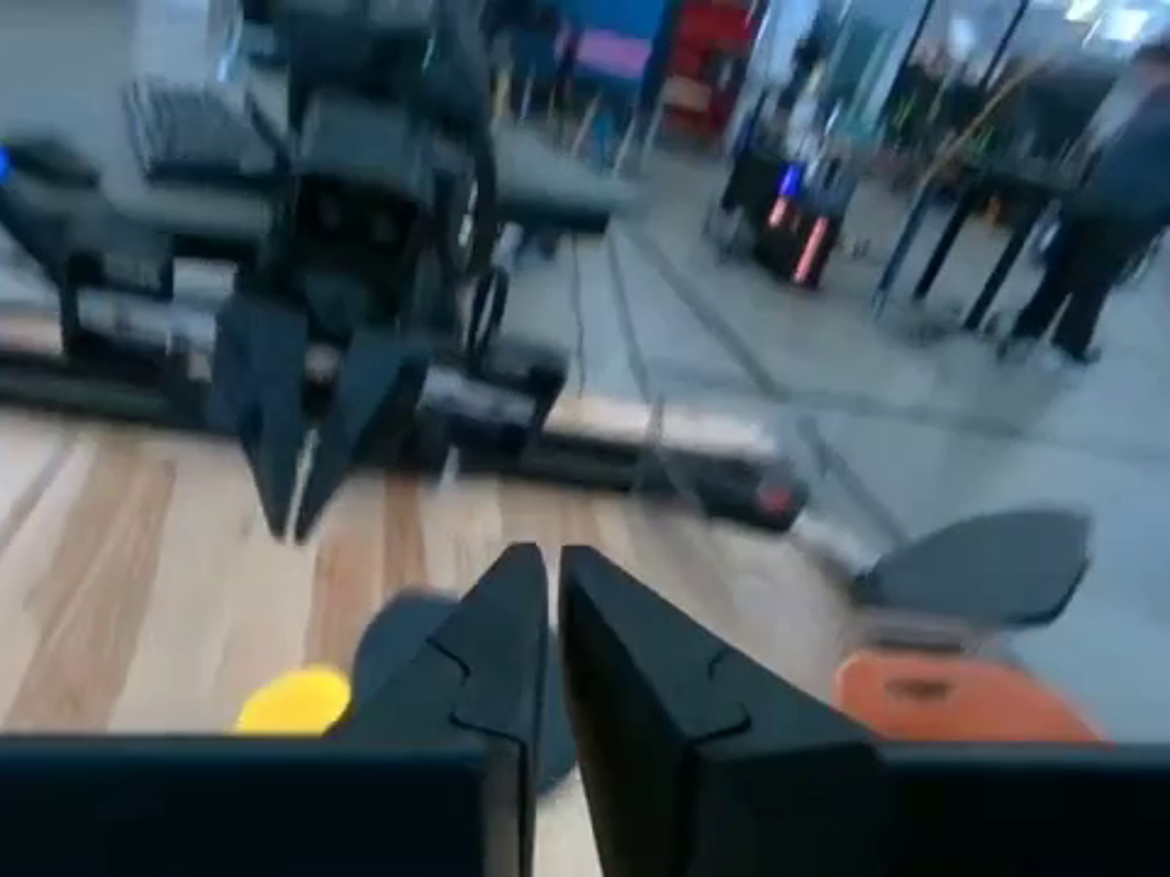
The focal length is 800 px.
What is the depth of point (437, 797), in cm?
3.5
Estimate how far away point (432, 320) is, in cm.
30.3
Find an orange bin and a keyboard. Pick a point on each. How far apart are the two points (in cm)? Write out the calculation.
Orange bin: pixel (946, 697), depth ≈ 44.5 cm
Keyboard: pixel (198, 144), depth ≈ 93.5 cm
Gap across the image ≈ 77.3 cm
Depth gap = 93.5 − 44.5 = 49.0 cm
Total distance = √(gap across the image² + depth gap²) = √(77.3² + 49.0²) = 91.5 cm
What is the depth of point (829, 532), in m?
0.551
